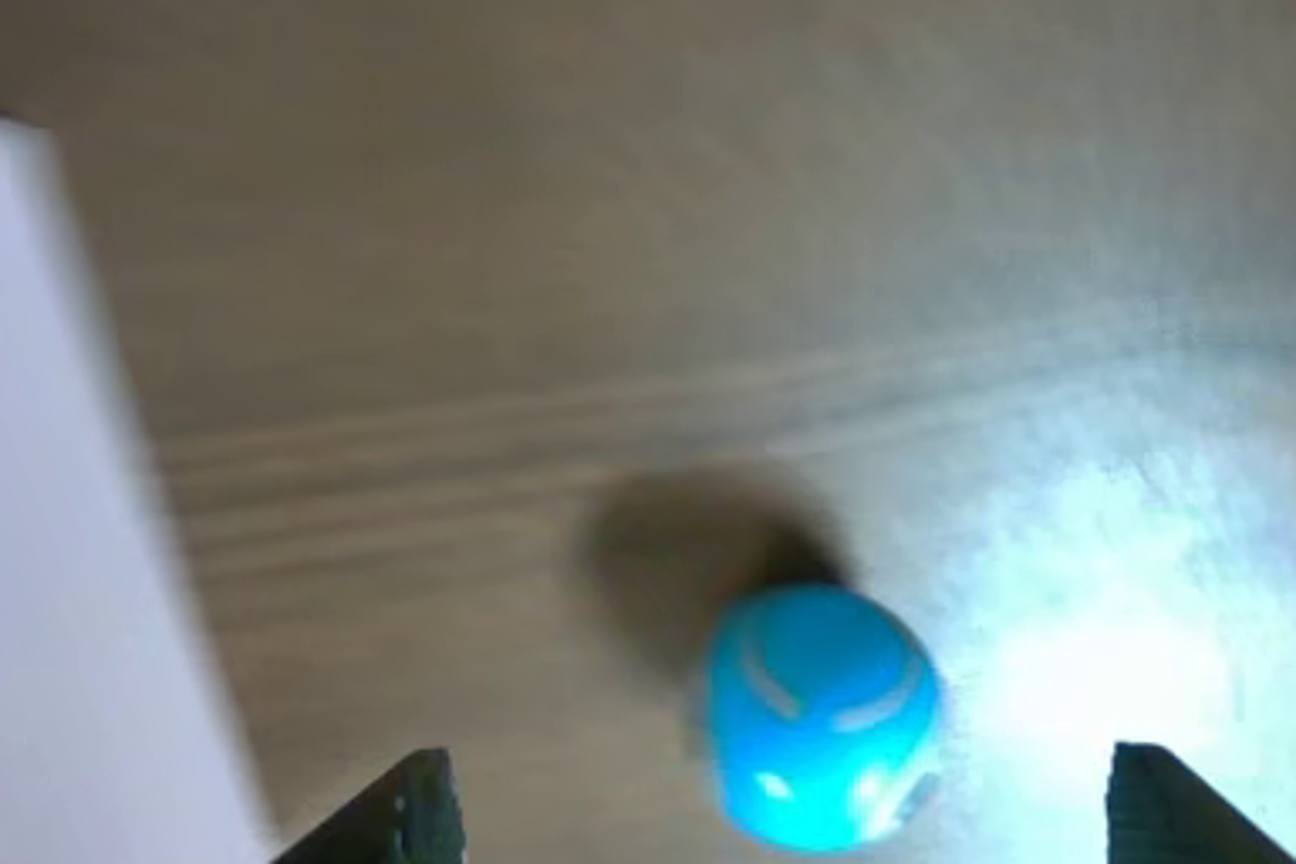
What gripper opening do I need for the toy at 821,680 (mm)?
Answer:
Edge to edge, the toy at 821,680 spans 51 mm.
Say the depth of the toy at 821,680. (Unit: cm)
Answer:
The camera is separated from the toy at 821,680 by 23.5 cm.
